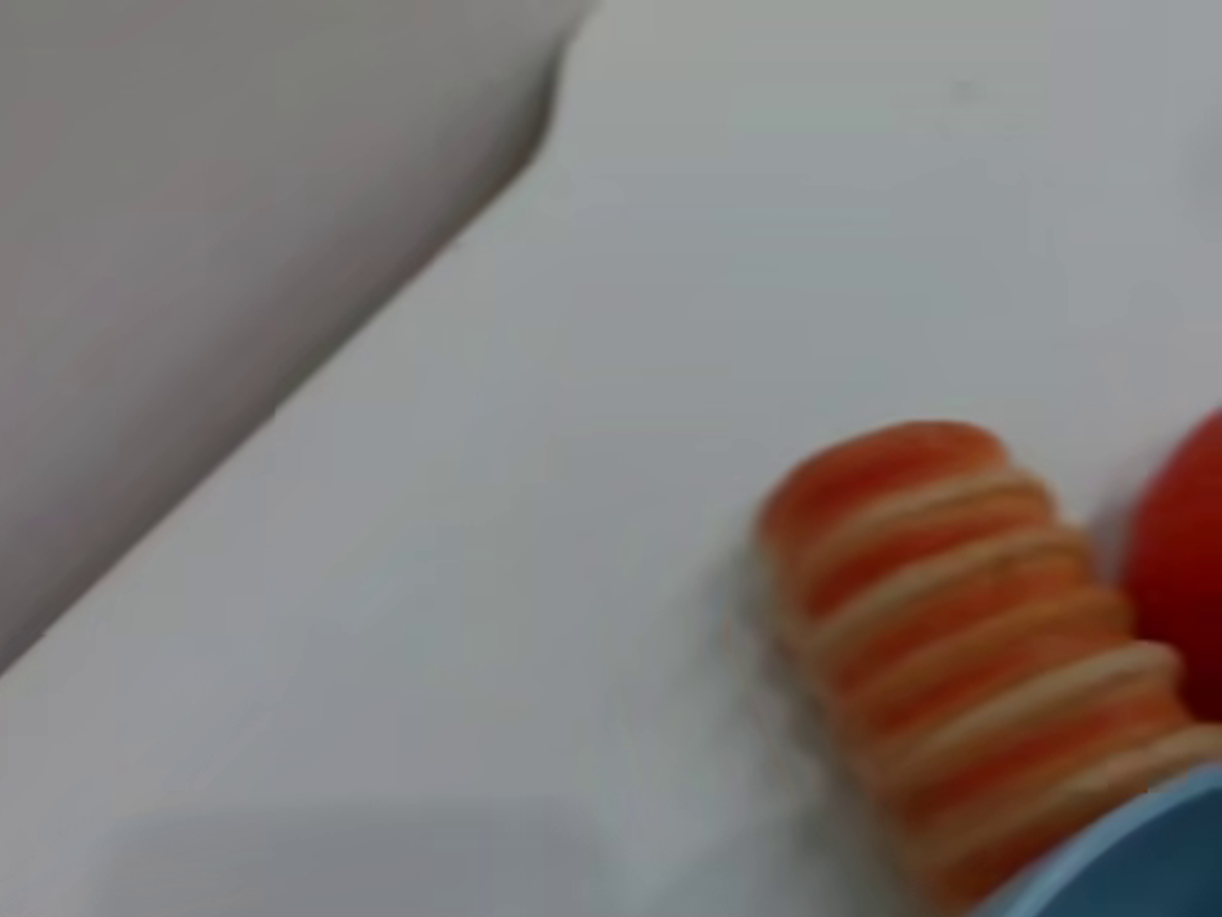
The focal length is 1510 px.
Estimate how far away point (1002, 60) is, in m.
0.400
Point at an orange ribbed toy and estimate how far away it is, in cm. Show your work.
Pixel: (955, 655)
Endpoints: (824, 722), (1094, 561)
Size in the image = √((1094 - 824)² + (722 - 561)²) = 314 px
Physical size ≈ 5.9 cm
Distance = focal length × physical size / size in the image = 1510 × 5.9 / 314 = 28.4 cm
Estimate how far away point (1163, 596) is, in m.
0.294
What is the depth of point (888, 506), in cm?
29.3
